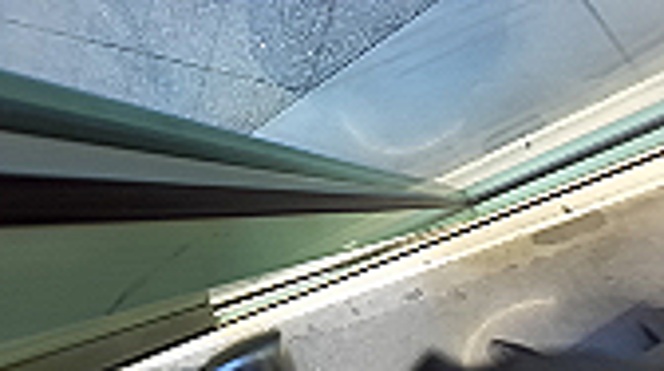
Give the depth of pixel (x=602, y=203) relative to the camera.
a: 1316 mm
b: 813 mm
b
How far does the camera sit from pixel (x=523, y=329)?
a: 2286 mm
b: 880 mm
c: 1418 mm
b
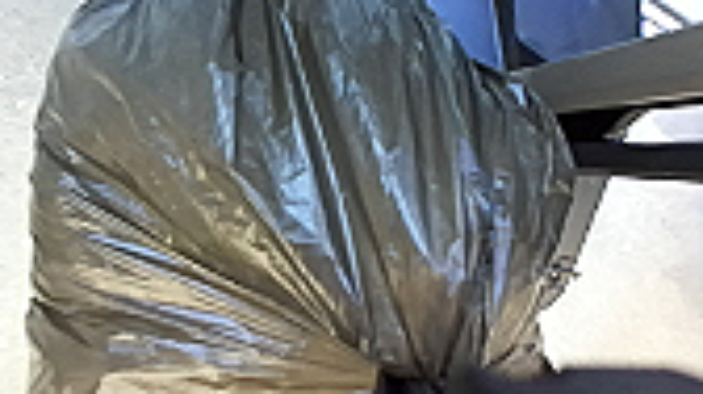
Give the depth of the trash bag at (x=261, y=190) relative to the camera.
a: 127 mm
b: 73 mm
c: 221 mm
a
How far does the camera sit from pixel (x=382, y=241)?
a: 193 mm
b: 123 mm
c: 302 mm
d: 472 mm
b
